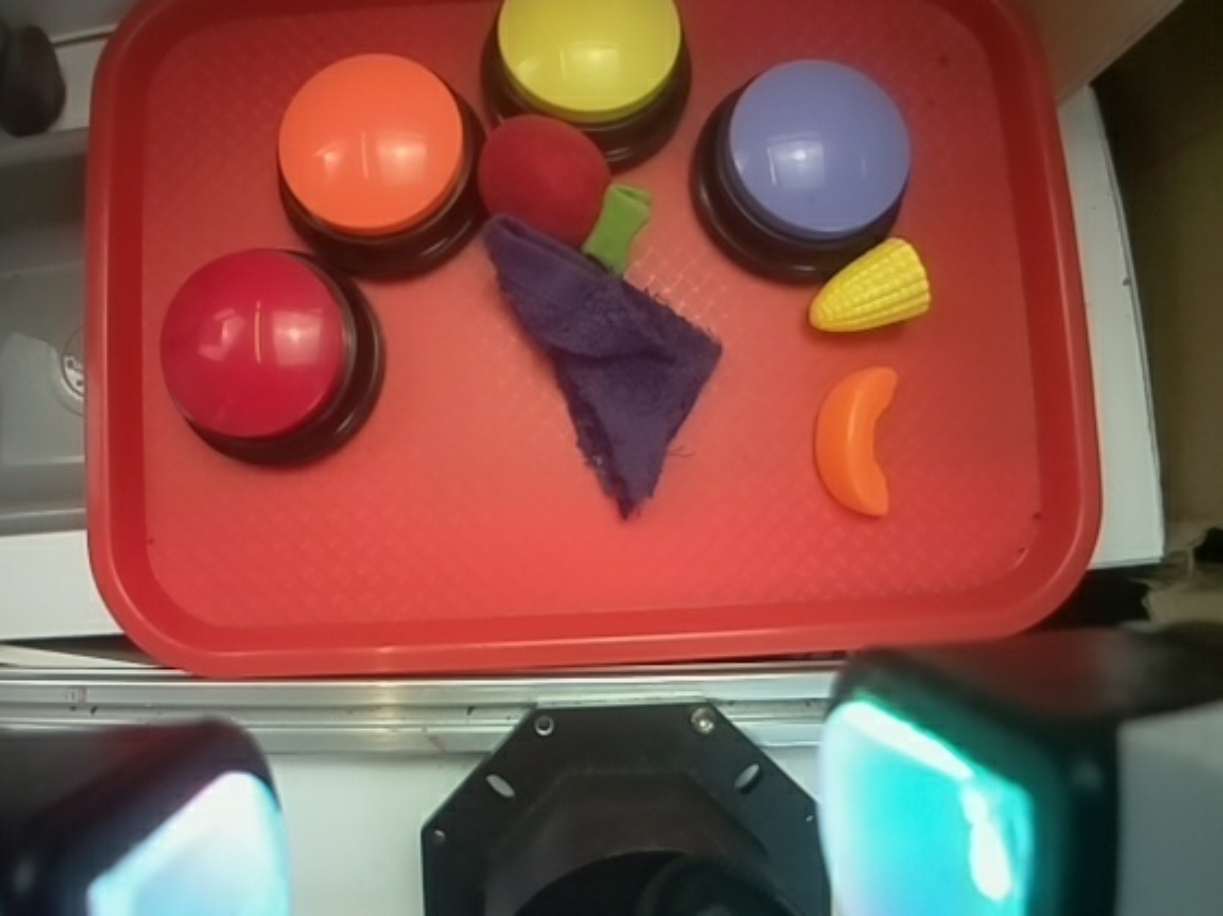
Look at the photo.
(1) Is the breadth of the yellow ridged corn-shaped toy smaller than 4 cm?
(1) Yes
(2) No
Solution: 1
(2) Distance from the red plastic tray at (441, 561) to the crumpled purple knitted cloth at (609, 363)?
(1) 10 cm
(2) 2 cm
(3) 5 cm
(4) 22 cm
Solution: 1
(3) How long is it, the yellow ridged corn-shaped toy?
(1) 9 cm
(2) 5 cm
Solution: 2
